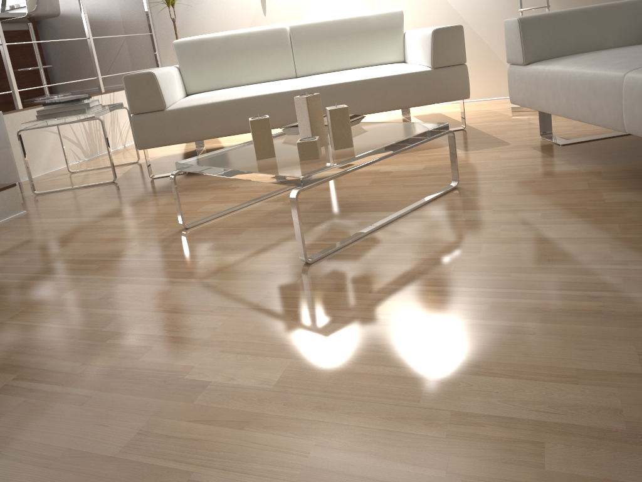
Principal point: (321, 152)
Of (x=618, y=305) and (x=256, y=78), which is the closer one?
(x=618, y=305)

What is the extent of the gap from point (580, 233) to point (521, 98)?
41.4 inches

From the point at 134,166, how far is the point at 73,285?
1.88 meters

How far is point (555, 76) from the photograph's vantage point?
208 cm

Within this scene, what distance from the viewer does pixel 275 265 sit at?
1581mm

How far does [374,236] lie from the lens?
5.54ft

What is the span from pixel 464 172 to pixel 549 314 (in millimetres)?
1140

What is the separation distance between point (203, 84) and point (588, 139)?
217 cm

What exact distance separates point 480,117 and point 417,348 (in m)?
2.50

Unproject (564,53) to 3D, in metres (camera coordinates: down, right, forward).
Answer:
(-0.42, 1.04, 2.35)

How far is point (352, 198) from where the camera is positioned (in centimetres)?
212

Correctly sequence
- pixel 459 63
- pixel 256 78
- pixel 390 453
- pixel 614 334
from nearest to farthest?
pixel 390 453
pixel 614 334
pixel 459 63
pixel 256 78

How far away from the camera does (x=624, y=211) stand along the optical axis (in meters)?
1.59

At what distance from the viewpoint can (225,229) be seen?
77.5 inches

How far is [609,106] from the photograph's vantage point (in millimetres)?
1753

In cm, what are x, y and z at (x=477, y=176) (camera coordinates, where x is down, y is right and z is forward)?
(9, 61, 215)

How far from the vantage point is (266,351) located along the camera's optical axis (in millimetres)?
1143

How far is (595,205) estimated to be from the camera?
167 centimetres

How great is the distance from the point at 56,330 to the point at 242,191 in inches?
45.4

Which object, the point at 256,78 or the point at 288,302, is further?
the point at 256,78

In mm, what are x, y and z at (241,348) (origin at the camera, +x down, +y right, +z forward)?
(415, -168, 1166)

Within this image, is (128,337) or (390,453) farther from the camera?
(128,337)

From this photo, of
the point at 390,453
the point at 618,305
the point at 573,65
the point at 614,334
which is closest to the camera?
the point at 390,453
